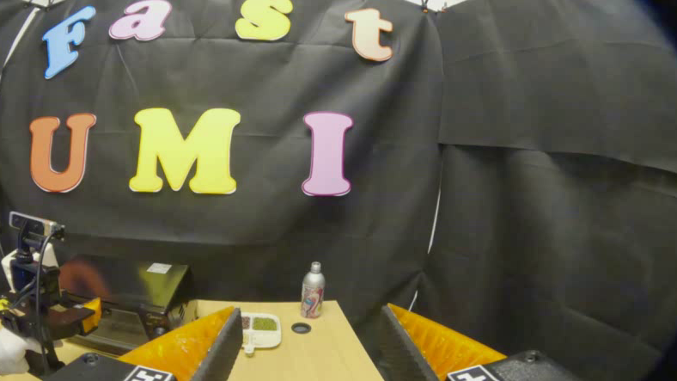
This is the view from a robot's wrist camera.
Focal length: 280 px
[request] Depth comparison between the white tray at pixel (x=260, y=328) and the spot at pixel (x=187, y=255): which is farther?
[reply] The spot at pixel (x=187, y=255)
[request] Could you check if the bottle at pixel (x=313, y=291) is closer to the camera than 0.9 m? Return a boolean.
[reply] True
[request] Compare the depth of the spot at pixel (x=343, y=301) and the spot at pixel (x=479, y=246). Which is farther?
[reply] The spot at pixel (x=343, y=301)
[request] depth of the spot at pixel (x=255, y=298)
[reply] Approximately 0.825 m
[request] please estimate depth for the spot at pixel (x=300, y=137)
[reply] Approximately 0.840 m
[request] How far from the camera would you say the spot at pixel (x=262, y=13) is?
[reply] Approximately 0.793 m
[request] Say the depth of the spot at pixel (x=318, y=175).
[reply] Approximately 0.853 m
